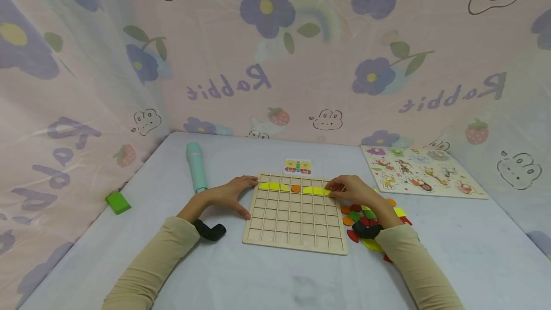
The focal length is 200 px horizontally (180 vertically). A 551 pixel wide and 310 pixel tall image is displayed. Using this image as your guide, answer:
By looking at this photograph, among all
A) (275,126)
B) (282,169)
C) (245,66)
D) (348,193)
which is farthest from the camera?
(275,126)

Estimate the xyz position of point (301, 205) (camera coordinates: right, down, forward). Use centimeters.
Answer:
(6.9, 14.1, 50.3)

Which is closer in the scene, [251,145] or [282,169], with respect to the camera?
[282,169]

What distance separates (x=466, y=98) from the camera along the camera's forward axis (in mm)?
549

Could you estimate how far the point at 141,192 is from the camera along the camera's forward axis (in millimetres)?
517

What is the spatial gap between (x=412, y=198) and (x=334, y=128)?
0.308 meters

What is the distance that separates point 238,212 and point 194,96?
0.397 metres

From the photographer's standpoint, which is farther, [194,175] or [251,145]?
[251,145]

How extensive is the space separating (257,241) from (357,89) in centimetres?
49.1

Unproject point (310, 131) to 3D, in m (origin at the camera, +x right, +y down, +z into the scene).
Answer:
(0.122, -0.087, 0.672)

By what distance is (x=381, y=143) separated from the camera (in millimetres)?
697

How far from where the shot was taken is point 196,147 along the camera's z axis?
0.621 m

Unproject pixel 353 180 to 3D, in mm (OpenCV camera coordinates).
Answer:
(186, 68, 470)

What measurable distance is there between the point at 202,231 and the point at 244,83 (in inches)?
16.46

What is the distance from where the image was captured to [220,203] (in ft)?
1.406

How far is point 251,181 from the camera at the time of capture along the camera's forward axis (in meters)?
0.512

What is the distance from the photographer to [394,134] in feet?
2.187

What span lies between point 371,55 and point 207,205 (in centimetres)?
53.0

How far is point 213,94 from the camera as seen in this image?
23.11 inches

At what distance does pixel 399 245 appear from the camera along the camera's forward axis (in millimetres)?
361

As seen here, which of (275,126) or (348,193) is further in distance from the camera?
(275,126)

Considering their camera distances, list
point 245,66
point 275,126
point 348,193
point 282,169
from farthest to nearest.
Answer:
1. point 275,126
2. point 282,169
3. point 245,66
4. point 348,193

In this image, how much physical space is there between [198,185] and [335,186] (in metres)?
0.357
